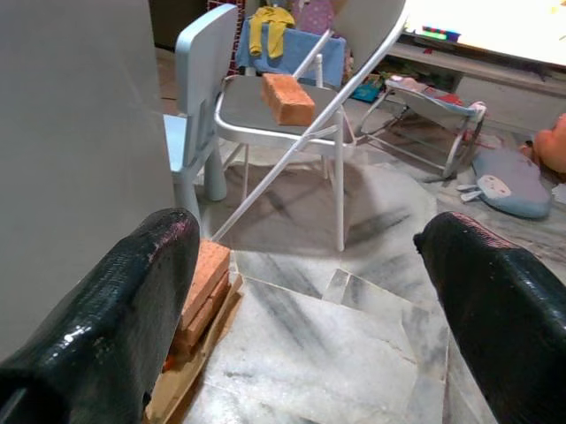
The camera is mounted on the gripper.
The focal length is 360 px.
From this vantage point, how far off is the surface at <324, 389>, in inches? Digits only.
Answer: 32.9
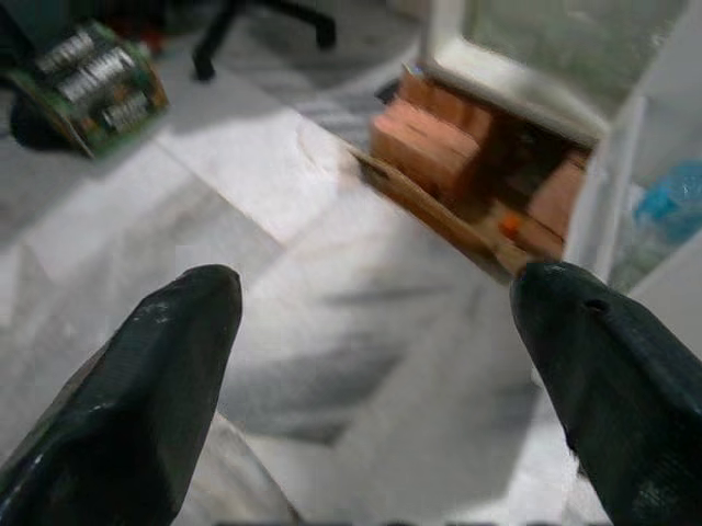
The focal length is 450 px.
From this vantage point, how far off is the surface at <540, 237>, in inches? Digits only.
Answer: 30.6
